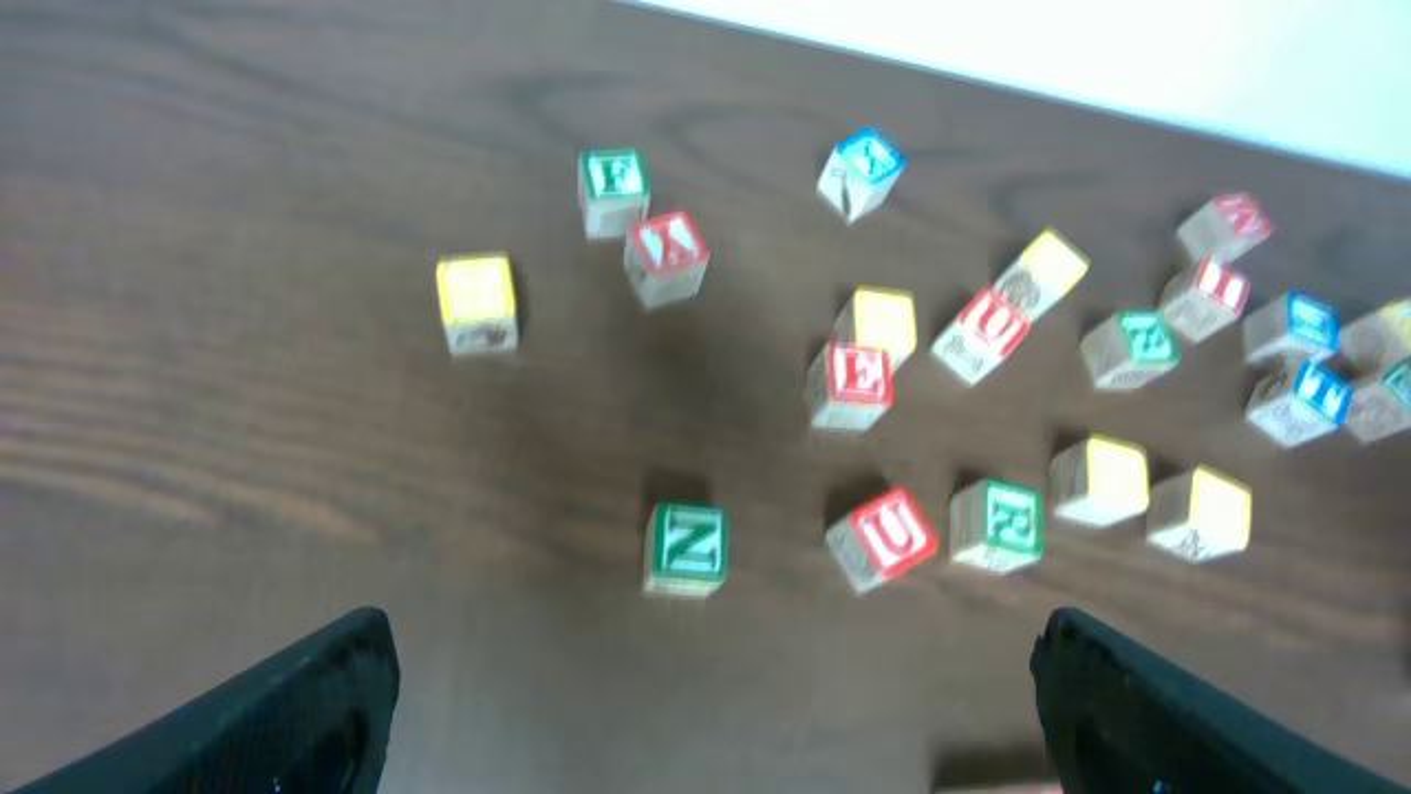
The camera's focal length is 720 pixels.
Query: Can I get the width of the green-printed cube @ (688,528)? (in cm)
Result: 3.1 centimeters
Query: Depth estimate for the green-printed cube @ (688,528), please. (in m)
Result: 0.279 meters
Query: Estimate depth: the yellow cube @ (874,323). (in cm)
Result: 33.7 centimeters
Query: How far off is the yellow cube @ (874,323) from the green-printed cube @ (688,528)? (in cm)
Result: 13.4 centimeters
